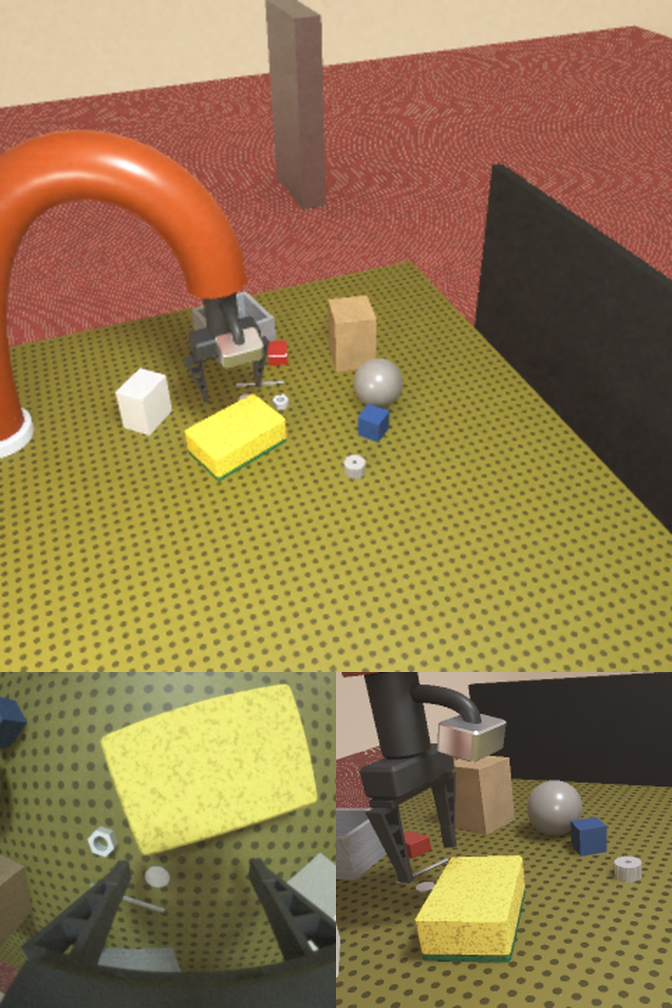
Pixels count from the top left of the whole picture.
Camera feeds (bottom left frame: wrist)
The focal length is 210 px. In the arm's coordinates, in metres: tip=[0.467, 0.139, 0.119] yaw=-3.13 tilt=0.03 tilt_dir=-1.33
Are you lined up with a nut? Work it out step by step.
Nut: pixel (99, 845)
Going straight down, the gripper lands at: (189, 839)
Offset right in the image ≈ -0.072 m
Offset up in the image ≈ -0.004 m
Image right, in the arm's axes = (cos(yaw), sin(yaw)) = (cos(-3.13), sin(-3.13)) = (-1.000, -0.012)
Image up, in the arm's axes = (-sin(yaw), cos(yaw)) = (0.012, -1.000)
Move = offset right × image right + offset up × image up = -0.072 × (-1.000, -0.012) + (-0.004) × (0.012, -1.000) = (0.072, 0.005) m
New position = tip + move = (0.467, 0.139) + (0.072, 0.005) = (0.539, 0.144) m
Length of the move = √(0.072² + 0.005²) = 0.072 m
Lined up (within 0.02 m)? 0.072 ≥ 0.02, so no
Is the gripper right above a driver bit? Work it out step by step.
Driver bit: pixel (140, 903)
Going straight down, the gripper lands at: (189, 839)
Offset right in the image ≈ -0.043 m
Offset up in the image ≈ -0.060 m
Image right, in the arm's axes = (cos(yaw), sin(yaw)) = (cos(-3.13), sin(-3.13)) = (-1.000, -0.012)
Image up, in the arm's axes = (-sin(yaw), cos(yaw)) = (0.012, -1.000)
Move = offset right × image right + offset up × image up = -0.043 × (-1.000, -0.012) + (-0.060) × (0.012, -1.000) = (0.042, 0.061) m
New position = tip + move = (0.467, 0.139) + (0.042, 0.061) = (0.509, 0.200) m
Length of the move = √(0.042² + 0.061²) = 0.074 m
Lined up (within 0.02 m)? 0.074 ≥ 0.02, so no
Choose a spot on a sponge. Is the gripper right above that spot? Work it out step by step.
Sponge: pixel (210, 767)
Going straight down, the gripper lands at: (189, 839)
Offset right in the image ≈ 0.012 m
Offset up in the image ≈ 0.055 m
Image right, in the arm's axes = (cos(yaw), sin(yaw)) = (cos(-3.13), sin(-3.13)) = (-1.000, -0.012)
Image up, in the arm's axes = (-sin(yaw), cos(yaw)) = (0.012, -1.000)
Move = offset right × image right + offset up × image up = 0.012 × (-1.000, -0.012) + 0.055 × (0.012, -1.000) = (-0.011, -0.055) m
New position = tip + move = (0.467, 0.139) + (-0.011, -0.055) = (0.456, 0.084) m
Length of the move = √((-0.011)² + (-0.055)²) = 0.056 m
Lined up (within 0.02 m)? 0.056 ≥ 0.02, so no
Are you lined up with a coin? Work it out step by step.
Coin: pixel (157, 876)
Going straight down, the gripper lands at: (189, 839)
Offset right in the image ≈ -0.025 m
Offset up in the image ≈ -0.032 m
Image right, in the arm's axes = (cos(yaw), sin(yaw)) = (cos(-3.13), sin(-3.13)) = (-1.000, -0.012)
Image up, in the arm's axes = (-sin(yaw), cos(yaw)) = (0.012, -1.000)
Move = offset right × image right + offset up × image up = -0.025 × (-1.000, -0.012) + (-0.032) × (0.012, -1.000) = (0.025, 0.032) m
New position = tip + move = (0.467, 0.139) + (0.025, 0.032) = (0.492, 0.171) m
Length of the move = √(0.025² + 0.032²) = 0.041 m
Lined up (within 0.02 m)? 0.041 ≥ 0.02, so no
